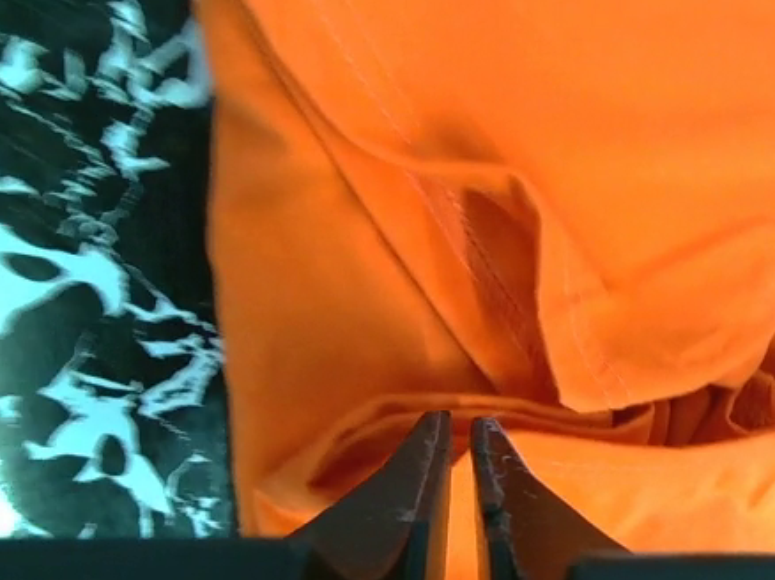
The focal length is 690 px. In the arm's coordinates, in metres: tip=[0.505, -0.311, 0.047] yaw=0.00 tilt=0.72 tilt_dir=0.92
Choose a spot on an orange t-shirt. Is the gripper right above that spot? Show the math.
Orange t-shirt: pixel (567, 179)
Spot straight below the gripper: (420, 402)
Error right in the image ≈ 0.031 m
Error up in the image ≈ 0.053 m
Image right, in the arm's axes = (cos(yaw), sin(yaw)) = (cos(0.00), sin(0.00)) = (1.000, 0.000)
Image up, in the arm's axes = (-sin(yaw), cos(yaw)) = (0.000, 1.000)
Move = error right × image right + error up × image up = 0.031 × (1.000, 0.000) + 0.053 × (0.000, 1.000) = (0.031, 0.053) m
Target = tip + move = (0.505, -0.311) + (0.031, 0.053) = (0.536, -0.258) m
Length of the move = √(0.031² + 0.053²) = 0.061 m
Lined up (within 0.02 m)? 0.061 ≥ 0.02, so no
